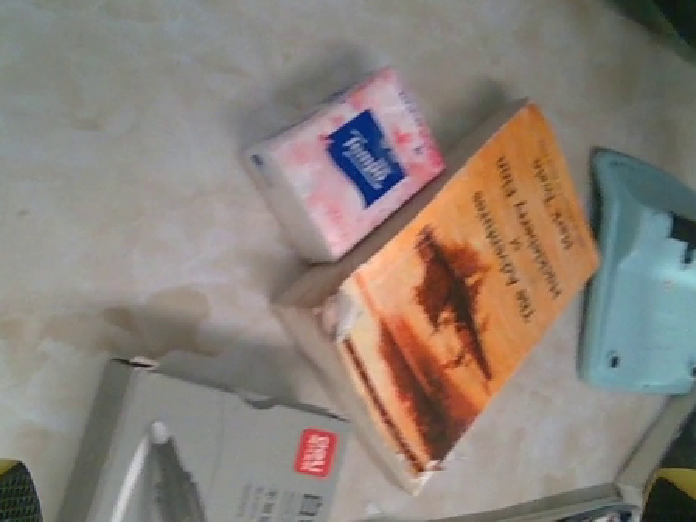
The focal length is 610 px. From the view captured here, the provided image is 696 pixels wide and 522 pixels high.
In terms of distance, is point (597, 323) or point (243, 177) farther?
point (597, 323)

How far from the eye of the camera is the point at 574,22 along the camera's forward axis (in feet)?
1.246

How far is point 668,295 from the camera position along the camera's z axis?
0.384 meters

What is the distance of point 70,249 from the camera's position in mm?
210

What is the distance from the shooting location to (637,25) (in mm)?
421

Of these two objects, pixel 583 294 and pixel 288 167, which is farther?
pixel 583 294

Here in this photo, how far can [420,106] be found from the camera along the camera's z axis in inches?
11.99

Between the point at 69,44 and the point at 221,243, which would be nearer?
the point at 69,44

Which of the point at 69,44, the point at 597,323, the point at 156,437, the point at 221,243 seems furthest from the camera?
the point at 597,323

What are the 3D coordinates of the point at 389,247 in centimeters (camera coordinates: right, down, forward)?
(1.7, -0.5, 25.0)

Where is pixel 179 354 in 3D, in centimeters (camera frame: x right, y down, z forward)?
(-6.4, 3.6, 22.9)

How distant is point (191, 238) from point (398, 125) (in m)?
0.098

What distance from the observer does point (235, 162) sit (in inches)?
9.71

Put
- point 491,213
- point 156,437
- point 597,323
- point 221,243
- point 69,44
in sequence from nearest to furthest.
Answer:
point 156,437 → point 69,44 → point 221,243 → point 491,213 → point 597,323

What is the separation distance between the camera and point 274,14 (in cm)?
26.1

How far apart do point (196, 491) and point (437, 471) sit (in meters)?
0.120

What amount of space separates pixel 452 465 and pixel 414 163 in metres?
0.151

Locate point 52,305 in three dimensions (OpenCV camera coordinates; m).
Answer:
(-0.101, 0.015, 0.205)

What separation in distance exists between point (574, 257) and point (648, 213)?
0.061 m

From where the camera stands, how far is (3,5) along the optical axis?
202 mm

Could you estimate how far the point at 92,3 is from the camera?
21.8 cm

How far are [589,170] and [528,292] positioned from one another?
0.376 ft

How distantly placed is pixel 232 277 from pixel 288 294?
0.95 inches
